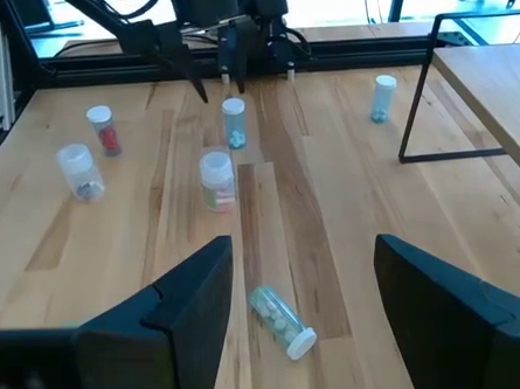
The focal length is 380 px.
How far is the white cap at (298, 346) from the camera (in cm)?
29.3
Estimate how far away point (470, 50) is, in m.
0.368
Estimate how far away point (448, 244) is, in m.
0.384
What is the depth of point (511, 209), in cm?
41.7
